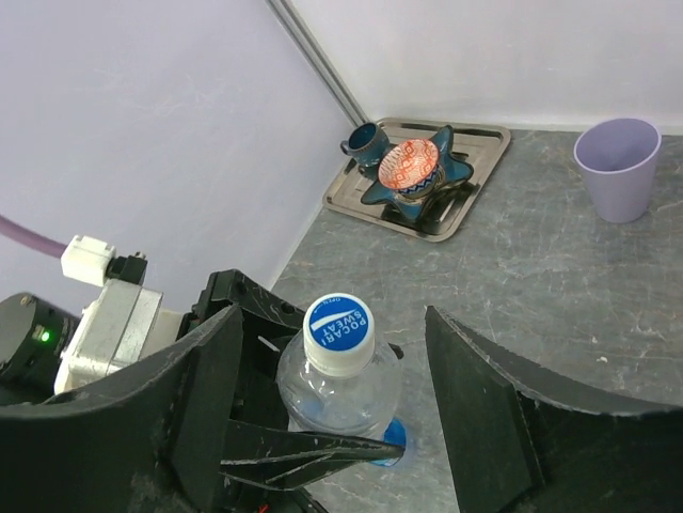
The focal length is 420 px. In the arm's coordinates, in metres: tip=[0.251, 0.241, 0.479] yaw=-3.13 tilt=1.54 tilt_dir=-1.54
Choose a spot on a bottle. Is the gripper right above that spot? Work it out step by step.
Bottle: pixel (337, 371)
Going straight down, the gripper lands at: (369, 344)
Error right in the picture ≈ -0.020 m
Error up in the picture ≈ -0.004 m
Picture right, in the arm's axes = (cos(yaw), sin(yaw)) = (cos(-3.13), sin(-3.13)) = (-1.000, -0.012)
Picture up, in the arm's axes = (-sin(yaw), cos(yaw)) = (0.012, -1.000)
Move = error right × picture right + error up × picture up = -0.020 × (-1.000, -0.012) + (-0.004) × (0.012, -1.000) = (0.020, 0.004) m
Target = tip + move = (0.251, 0.241) + (0.020, 0.004) = (0.271, 0.245) m
Distance to move = √(0.020² + 0.004²) = 0.02040 m
Lined up (within 0.02 m)? 0.02040 ≥ 0.02, so no
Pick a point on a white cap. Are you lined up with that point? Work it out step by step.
White cap: pixel (337, 321)
Going straight down, the gripper lands at: (369, 344)
Error right in the picture ≈ -0.011 m
Error up in the picture ≈ 0.011 m
Picture right, in the arm's axes = (cos(yaw), sin(yaw)) = (cos(-3.13), sin(-3.13)) = (-1.000, -0.012)
Picture up, in the arm's axes = (-sin(yaw), cos(yaw)) = (0.012, -1.000)
Move = error right × picture right + error up × picture up = -0.011 × (-1.000, -0.012) + 0.011 × (0.012, -1.000) = (0.011, -0.011) m
Target = tip + move = (0.251, 0.241) + (0.011, -0.011) = (0.262, 0.230) m
Distance to move = √(0.011² + (-0.011)²) = 0.016 m
Lined up (within 0.02 m)? 0.016 < 0.02, so yes
